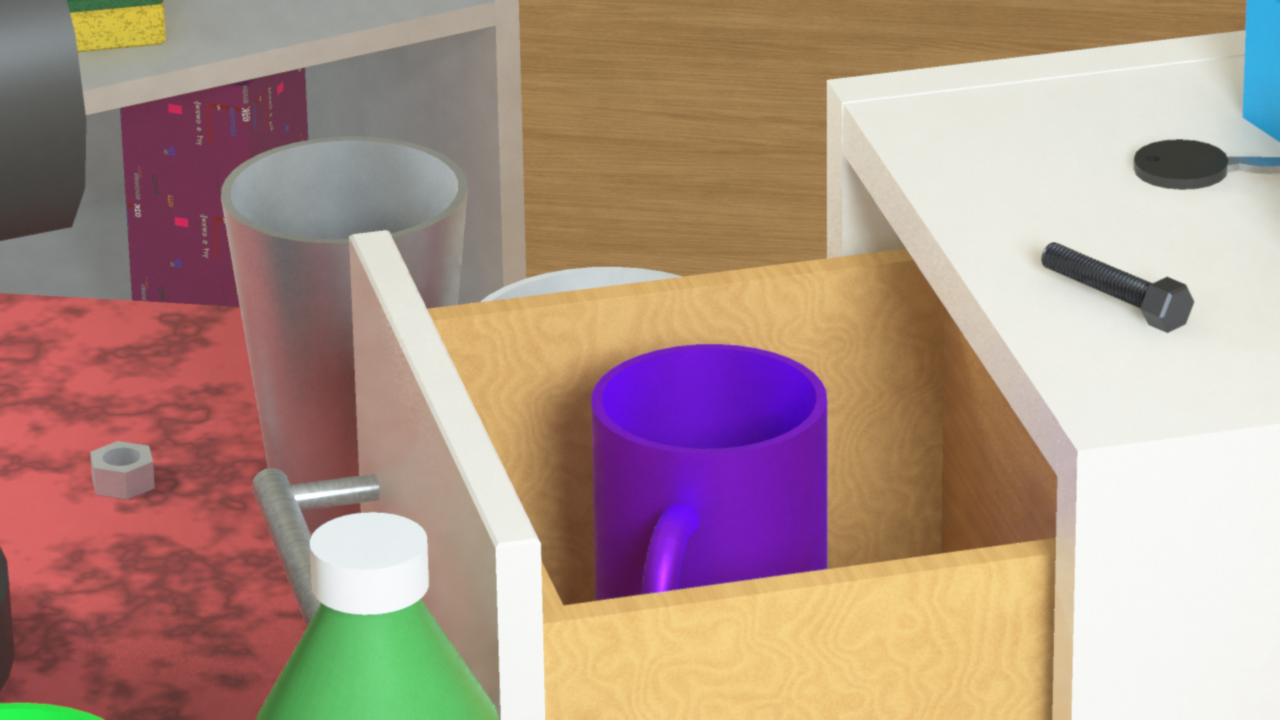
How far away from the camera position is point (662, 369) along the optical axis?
1.669 m

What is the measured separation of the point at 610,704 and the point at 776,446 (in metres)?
0.109

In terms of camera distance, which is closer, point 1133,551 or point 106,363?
point 1133,551

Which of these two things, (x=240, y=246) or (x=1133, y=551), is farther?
(x=240, y=246)

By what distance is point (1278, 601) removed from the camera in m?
1.551

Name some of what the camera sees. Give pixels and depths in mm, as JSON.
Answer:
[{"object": "bolt", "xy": [1152, 299], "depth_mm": 1571}, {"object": "key", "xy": [1193, 164], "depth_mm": 1661}]

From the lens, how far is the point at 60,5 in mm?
1535

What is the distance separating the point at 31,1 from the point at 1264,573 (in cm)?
36.4

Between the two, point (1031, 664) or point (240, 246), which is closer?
point (1031, 664)

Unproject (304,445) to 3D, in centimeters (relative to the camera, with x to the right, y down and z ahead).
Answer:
(-10.7, 2.7, 182.8)

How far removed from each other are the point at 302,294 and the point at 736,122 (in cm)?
221.1

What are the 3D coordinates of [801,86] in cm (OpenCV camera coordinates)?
(11.4, -19.2, 404.5)

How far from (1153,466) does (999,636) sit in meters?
0.075

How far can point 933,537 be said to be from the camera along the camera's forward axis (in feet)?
5.787

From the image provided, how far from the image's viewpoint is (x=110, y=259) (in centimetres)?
328.7

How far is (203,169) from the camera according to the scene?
305.2cm

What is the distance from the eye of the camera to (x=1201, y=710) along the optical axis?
1.560m

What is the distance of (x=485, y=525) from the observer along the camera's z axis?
1524 millimetres
